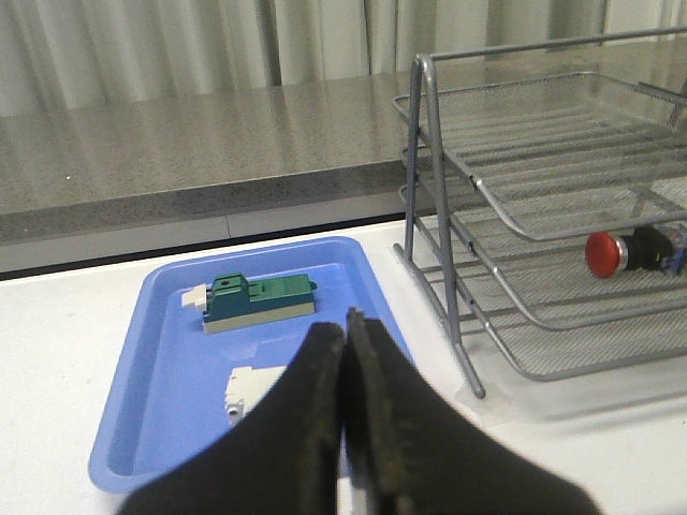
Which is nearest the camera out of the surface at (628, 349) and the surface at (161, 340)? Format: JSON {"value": "surface at (628, 349)"}
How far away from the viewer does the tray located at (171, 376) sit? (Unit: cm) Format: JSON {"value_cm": 51.1}
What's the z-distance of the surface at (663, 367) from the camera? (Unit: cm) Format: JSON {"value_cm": 46.7}
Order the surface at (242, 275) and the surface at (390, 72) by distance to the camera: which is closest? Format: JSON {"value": "surface at (242, 275)"}
